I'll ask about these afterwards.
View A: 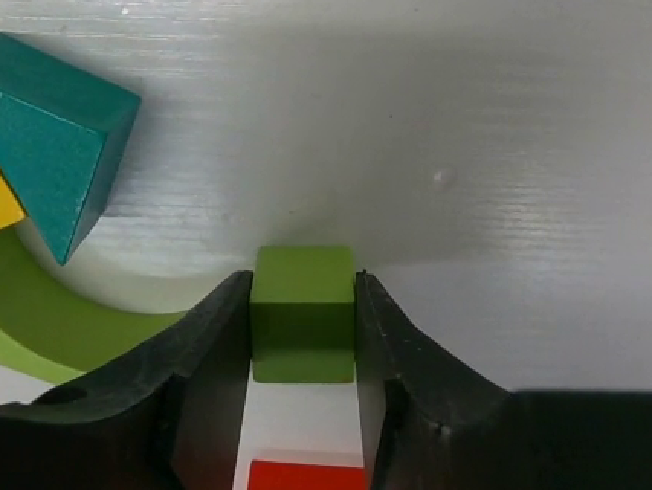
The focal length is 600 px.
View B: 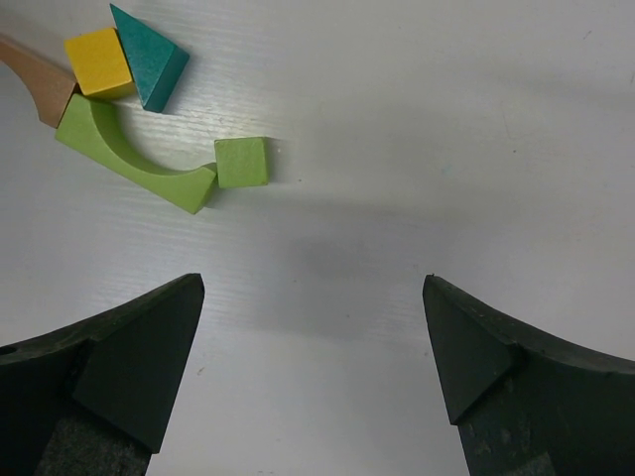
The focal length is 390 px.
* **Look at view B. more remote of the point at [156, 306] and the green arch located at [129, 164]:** The green arch located at [129, 164]
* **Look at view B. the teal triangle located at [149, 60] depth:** 18 centimeters
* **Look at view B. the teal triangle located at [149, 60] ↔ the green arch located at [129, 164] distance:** 5 centimeters
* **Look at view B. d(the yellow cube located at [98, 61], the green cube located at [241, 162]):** 8 centimeters
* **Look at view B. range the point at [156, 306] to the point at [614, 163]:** 26 centimeters
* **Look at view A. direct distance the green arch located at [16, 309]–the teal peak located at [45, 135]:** 5 centimeters
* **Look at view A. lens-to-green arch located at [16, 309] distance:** 15 centimeters
